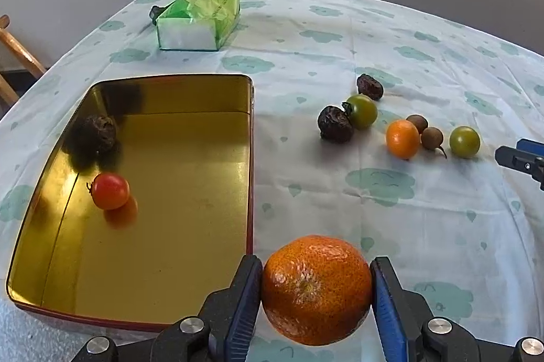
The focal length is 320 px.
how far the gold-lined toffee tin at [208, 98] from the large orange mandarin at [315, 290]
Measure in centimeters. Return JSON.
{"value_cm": 26.8}
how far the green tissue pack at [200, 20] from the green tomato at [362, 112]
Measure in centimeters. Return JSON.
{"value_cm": 25.8}
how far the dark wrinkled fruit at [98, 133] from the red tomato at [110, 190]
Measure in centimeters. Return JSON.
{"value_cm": 7.2}
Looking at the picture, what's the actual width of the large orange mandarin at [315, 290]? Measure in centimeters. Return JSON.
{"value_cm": 3.8}
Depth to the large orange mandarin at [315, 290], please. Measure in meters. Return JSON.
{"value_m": 0.099}
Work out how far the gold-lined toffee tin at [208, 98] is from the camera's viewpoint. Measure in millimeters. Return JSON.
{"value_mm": 312}
